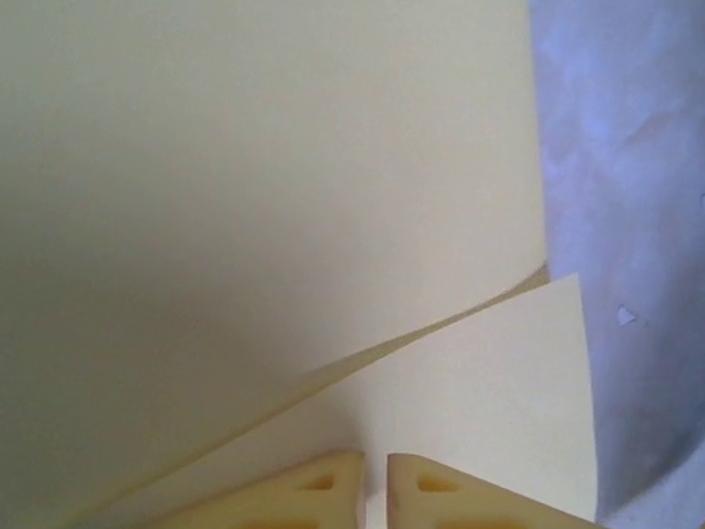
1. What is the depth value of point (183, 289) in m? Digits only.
0.08
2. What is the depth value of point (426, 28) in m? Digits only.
0.09
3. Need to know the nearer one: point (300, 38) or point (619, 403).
point (300, 38)
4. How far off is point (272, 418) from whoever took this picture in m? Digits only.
0.09
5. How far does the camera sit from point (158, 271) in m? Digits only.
0.07
